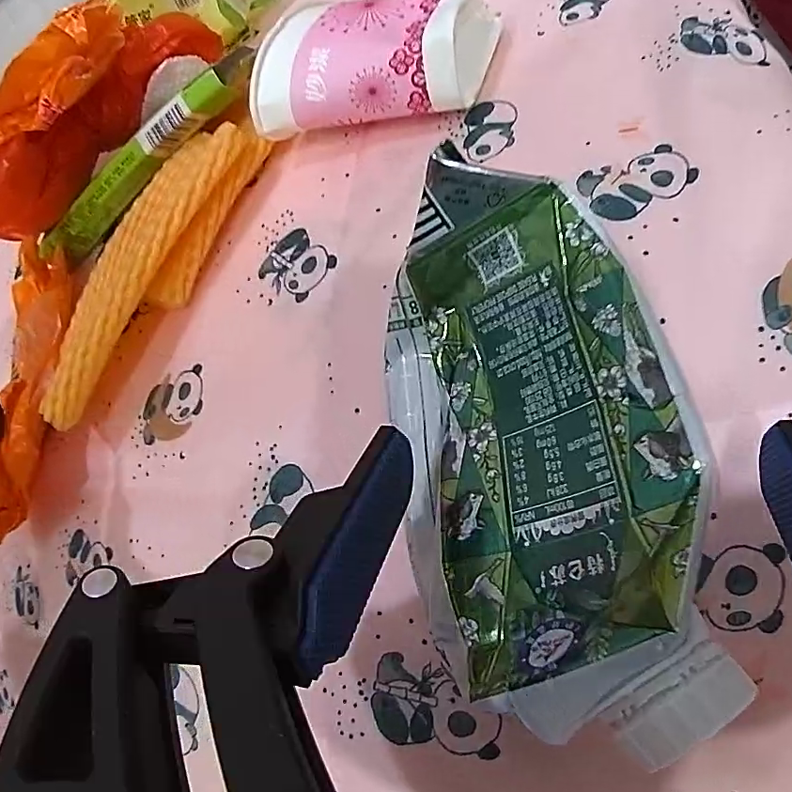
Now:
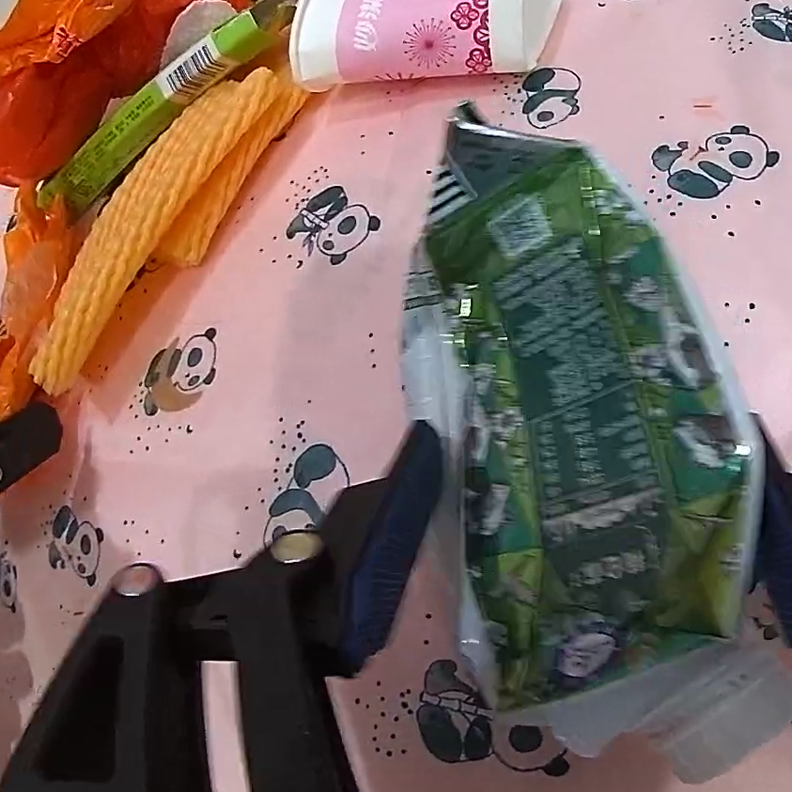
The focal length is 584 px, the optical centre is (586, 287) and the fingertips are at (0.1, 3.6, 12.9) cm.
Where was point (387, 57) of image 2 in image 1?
[336, 106]
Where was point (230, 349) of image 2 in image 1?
[214, 382]
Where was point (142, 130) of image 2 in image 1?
[128, 183]
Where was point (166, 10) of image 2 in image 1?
[142, 69]
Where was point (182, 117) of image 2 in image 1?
[163, 171]
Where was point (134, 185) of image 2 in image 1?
[123, 236]
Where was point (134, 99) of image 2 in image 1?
[120, 154]
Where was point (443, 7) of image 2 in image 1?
[383, 54]
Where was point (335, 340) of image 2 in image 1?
[300, 370]
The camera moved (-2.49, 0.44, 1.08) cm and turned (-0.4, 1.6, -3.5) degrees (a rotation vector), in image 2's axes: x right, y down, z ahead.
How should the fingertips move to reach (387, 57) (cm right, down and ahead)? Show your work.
Match in image 1: (336, 106)
Lens distortion: too large to triangulate
Depth by eye ≈ 17.9 cm
Right of the camera ≈ -6.8 cm
Down from the camera ≈ -7.8 cm
From the fingertips = (right, down, depth) − fingertips = (-6.8, -7.8, 17.9) − (0.1, 3.6, 12.9) = (-6.9, -11.4, 5.0) cm
Between the fingers? no
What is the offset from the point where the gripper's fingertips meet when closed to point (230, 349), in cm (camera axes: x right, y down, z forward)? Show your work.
Match in image 1: (214, 382)
Lens distortion: too large to triangulate
Depth by eye ≈ 15.7 cm
Right of the camera ≈ -11.1 cm
Down from the camera ≈ 1.9 cm
From the fingertips = (right, down, depth) − fingertips = (-11.1, 1.9, 15.7) − (0.1, 3.6, 12.9) = (-11.2, -1.7, 2.8) cm
Between the fingers? no
